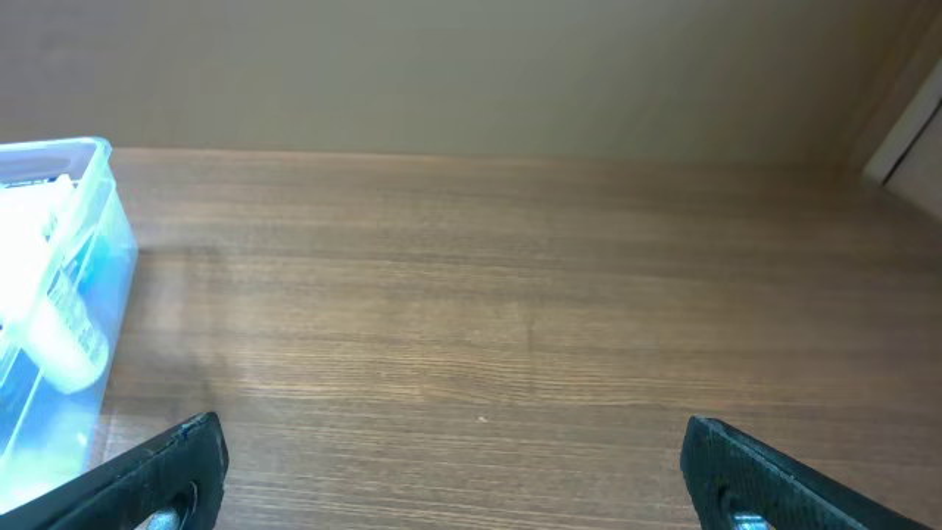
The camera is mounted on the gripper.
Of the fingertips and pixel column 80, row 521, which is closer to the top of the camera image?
the fingertips
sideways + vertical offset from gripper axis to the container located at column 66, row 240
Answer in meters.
0.226 m left; 0.028 m down
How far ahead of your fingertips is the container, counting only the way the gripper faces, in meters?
0.174 m
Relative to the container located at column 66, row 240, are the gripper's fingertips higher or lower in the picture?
lower
